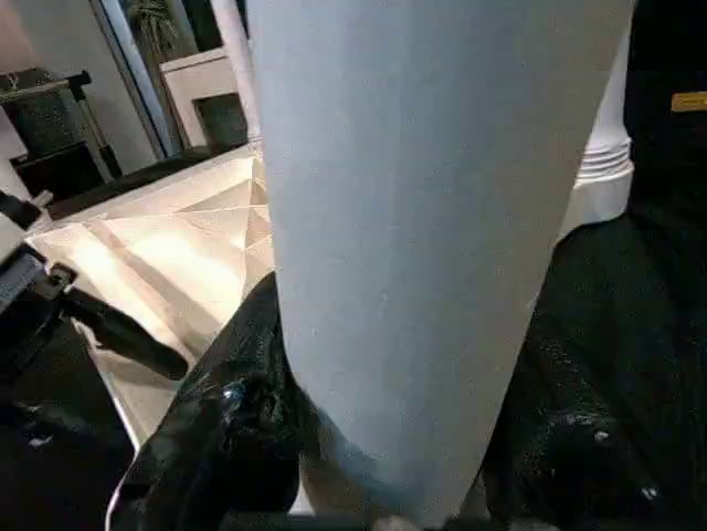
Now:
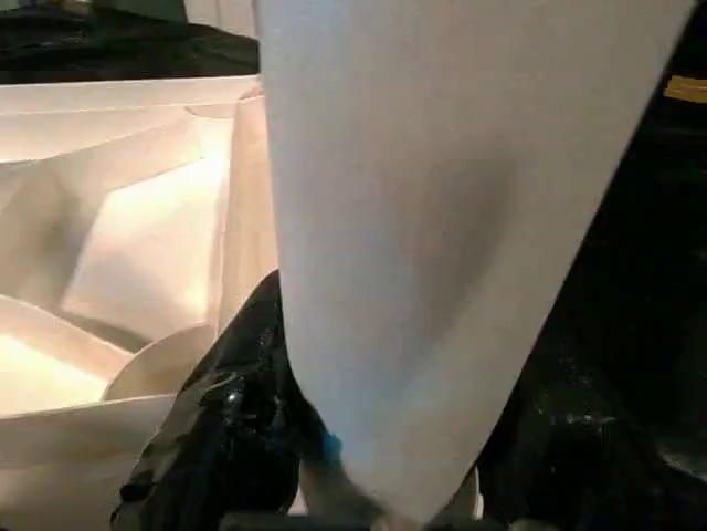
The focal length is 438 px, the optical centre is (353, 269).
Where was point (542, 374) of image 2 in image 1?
on the gripper
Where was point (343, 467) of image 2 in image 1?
moved
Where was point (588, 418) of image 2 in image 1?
on the gripper
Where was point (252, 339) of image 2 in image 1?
on the gripper
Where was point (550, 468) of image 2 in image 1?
on the gripper
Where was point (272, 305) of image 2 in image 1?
on the gripper
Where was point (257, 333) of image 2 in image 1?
on the gripper
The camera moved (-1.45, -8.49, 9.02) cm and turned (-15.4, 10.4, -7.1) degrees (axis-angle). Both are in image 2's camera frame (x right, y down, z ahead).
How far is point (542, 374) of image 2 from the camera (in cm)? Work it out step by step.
Match in image 1: it moves with the camera, so can't triangulate
Estimated depth ≈ 6.9 cm
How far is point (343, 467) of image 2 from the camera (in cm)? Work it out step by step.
Match in image 1: it moved, so can't triangulate
Estimated depth ≈ 7.9 cm
